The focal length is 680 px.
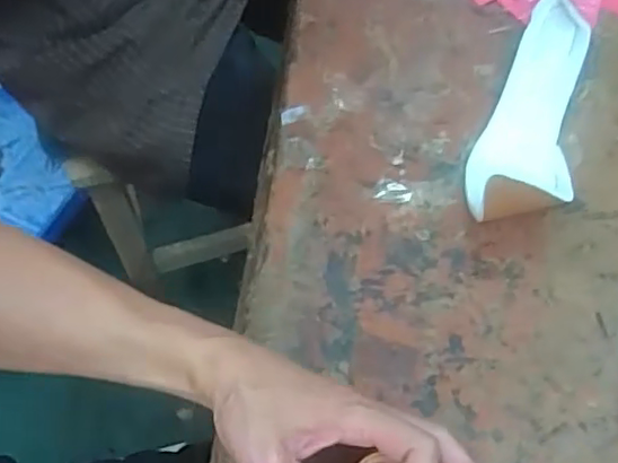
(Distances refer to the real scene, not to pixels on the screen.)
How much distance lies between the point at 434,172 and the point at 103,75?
34.6 centimetres

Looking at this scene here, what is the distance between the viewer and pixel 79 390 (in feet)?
3.801

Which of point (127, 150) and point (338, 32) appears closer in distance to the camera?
point (338, 32)

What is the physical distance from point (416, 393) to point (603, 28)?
38.3 cm

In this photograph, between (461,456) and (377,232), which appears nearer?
(461,456)

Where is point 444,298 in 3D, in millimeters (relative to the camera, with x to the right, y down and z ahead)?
(99, 49, 483)

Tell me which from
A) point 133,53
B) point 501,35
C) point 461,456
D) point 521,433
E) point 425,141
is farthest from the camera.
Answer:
point 133,53

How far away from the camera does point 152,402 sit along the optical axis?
115.8 cm

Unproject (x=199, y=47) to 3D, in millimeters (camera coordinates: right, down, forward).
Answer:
(-107, -178, 715)

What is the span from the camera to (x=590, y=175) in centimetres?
53.6

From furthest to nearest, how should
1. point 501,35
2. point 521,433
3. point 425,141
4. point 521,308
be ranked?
point 501,35 > point 425,141 > point 521,308 > point 521,433

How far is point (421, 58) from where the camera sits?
605 millimetres

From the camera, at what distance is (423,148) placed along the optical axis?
1.819ft

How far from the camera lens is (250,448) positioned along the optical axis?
35.2cm

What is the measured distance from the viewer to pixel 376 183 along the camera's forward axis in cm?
53.6

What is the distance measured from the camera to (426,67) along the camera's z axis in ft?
1.966

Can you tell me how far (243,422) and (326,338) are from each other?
0.409ft

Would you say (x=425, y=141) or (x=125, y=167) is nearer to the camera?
(x=425, y=141)

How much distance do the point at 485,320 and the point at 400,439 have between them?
15.3 cm

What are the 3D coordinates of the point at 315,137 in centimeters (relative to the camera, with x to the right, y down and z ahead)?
(0.6, -7.3, 56.1)

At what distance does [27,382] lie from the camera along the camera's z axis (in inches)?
45.20

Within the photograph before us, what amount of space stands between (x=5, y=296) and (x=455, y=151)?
1.134 feet

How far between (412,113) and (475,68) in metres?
0.075
